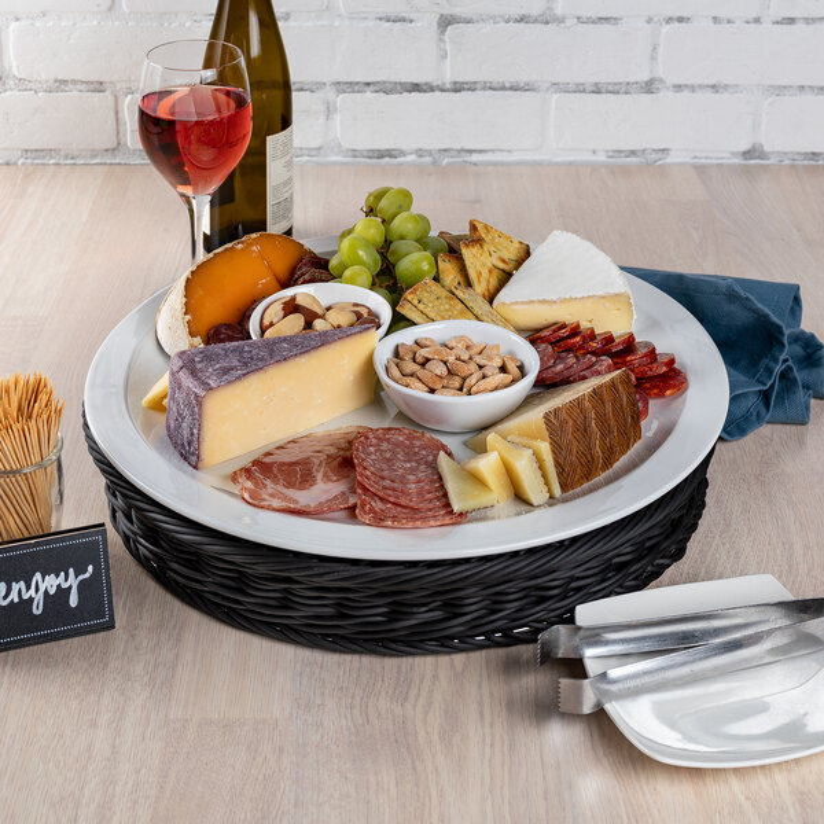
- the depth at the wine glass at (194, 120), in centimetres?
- Close to 125.0 cm.
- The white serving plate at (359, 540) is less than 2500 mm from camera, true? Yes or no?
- yes
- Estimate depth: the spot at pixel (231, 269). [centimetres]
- I'd estimate 129.7 cm.
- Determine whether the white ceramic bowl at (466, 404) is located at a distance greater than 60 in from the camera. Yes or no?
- no
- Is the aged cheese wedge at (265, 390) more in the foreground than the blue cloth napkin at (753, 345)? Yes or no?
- yes
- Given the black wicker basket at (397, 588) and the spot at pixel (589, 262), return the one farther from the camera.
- Looks like the spot at pixel (589, 262).
